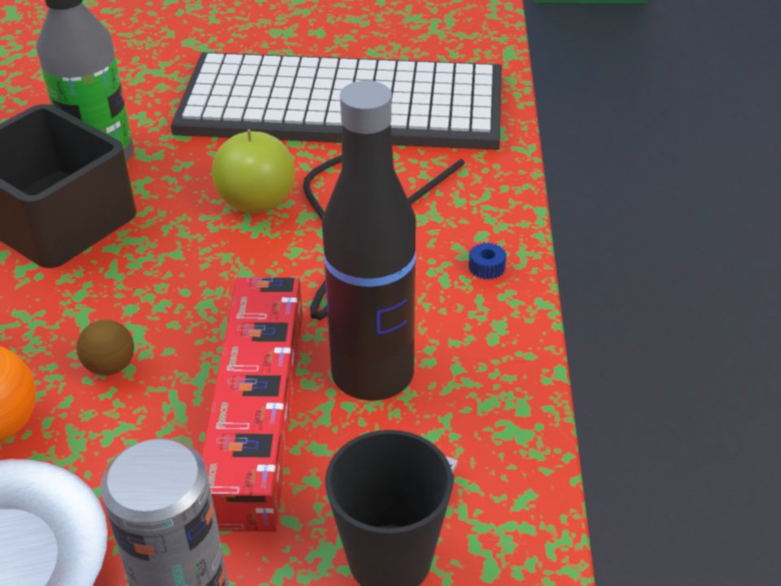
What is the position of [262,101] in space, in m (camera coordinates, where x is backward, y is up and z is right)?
(-1.011, 0.179, -0.120)

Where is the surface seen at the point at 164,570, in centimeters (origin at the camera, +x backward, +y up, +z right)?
(-55.7, -14.3, -11.6)

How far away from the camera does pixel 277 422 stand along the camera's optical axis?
2.278ft

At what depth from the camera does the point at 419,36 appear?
113.2cm

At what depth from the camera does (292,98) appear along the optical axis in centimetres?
101.6

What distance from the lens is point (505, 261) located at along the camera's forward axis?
850mm

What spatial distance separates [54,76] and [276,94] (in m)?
0.212

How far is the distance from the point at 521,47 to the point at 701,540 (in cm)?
80.6

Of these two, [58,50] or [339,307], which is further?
[58,50]

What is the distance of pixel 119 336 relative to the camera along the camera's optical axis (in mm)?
759

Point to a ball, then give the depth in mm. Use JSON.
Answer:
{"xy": [105, 347], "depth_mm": 752}

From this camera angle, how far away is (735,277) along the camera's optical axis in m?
1.958

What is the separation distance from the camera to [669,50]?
2.544m

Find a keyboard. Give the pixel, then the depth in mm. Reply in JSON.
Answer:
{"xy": [313, 98], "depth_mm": 1014}

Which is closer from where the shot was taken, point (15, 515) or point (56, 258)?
point (15, 515)

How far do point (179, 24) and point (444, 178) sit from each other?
0.390 meters

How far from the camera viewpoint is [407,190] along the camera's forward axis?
0.936 meters

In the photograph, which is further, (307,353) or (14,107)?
(14,107)

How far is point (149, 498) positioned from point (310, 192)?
43.7 centimetres
